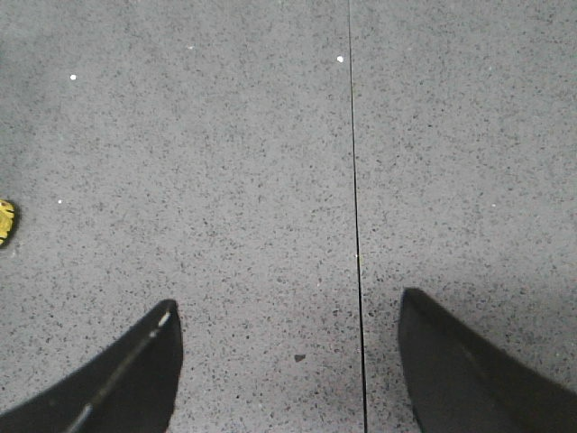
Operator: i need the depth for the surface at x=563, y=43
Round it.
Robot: Approximately 36 cm.
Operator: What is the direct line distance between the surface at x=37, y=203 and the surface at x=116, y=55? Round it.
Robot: Approximately 17 cm.
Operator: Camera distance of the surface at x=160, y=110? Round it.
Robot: Approximately 42 cm.
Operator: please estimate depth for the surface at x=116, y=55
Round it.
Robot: Approximately 46 cm.
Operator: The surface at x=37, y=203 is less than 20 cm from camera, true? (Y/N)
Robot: N.
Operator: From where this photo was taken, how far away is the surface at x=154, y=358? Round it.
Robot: Approximately 9 cm.
